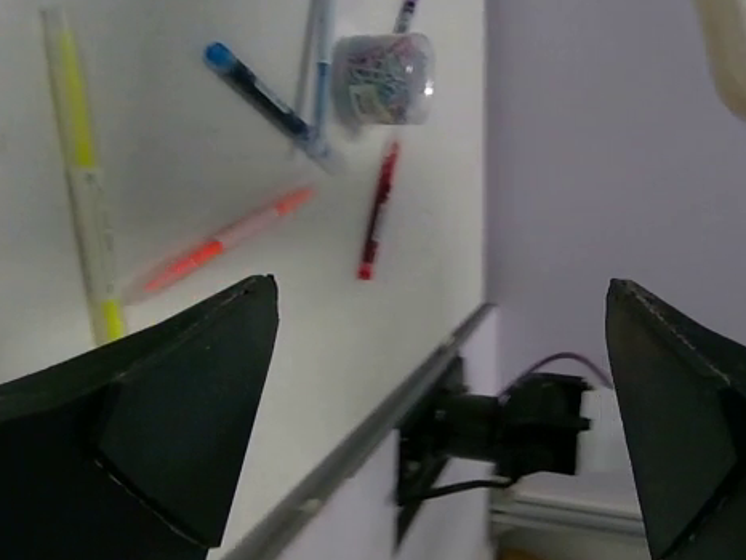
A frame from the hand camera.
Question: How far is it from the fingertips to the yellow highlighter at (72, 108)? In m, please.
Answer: 0.15 m

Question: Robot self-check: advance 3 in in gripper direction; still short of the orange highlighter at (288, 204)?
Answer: yes

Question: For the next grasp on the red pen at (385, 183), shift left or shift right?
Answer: left

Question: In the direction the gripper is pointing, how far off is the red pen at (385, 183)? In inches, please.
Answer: 10 in

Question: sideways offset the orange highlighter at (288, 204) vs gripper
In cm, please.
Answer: left: 9 cm

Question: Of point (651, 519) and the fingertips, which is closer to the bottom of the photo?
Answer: point (651, 519)

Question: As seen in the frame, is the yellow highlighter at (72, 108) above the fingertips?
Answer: yes

